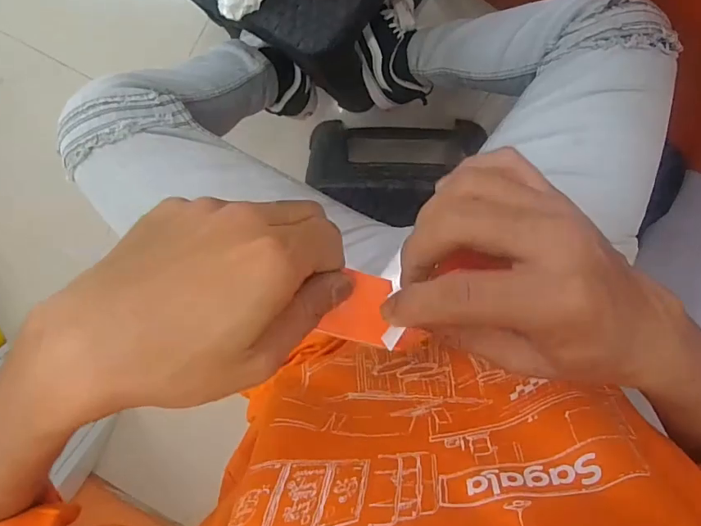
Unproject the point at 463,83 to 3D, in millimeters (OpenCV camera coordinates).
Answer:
(164, -252, 667)

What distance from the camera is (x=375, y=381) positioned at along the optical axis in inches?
14.34

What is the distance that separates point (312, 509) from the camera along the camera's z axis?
24.2 cm

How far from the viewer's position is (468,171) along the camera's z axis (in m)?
0.214

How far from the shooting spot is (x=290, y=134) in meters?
1.030

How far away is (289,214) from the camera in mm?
216

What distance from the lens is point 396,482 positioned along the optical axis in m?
0.260

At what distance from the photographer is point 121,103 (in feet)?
1.444

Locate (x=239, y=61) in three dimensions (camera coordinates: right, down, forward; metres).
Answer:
(-0.152, -0.289, 0.665)

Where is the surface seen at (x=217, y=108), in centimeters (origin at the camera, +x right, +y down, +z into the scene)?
(-16.5, -19.6, 59.8)

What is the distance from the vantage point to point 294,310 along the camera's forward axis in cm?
21.1

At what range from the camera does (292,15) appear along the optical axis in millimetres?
526
